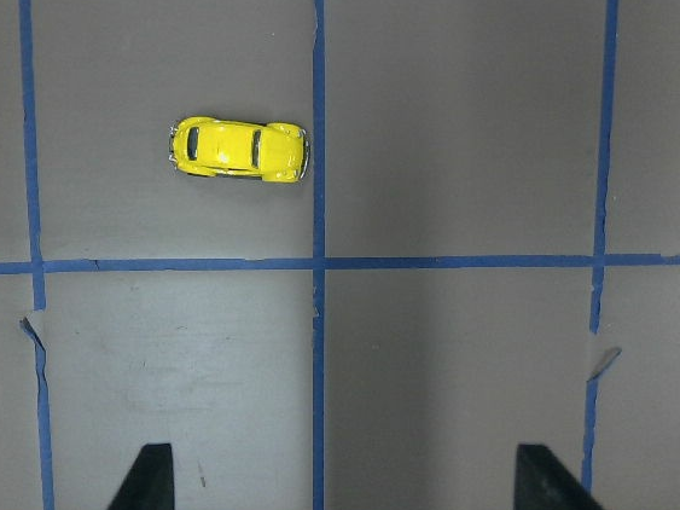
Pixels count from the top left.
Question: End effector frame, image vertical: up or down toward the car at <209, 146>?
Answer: up

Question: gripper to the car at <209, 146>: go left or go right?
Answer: left

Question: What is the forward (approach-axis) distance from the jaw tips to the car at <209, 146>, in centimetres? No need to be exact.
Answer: 29

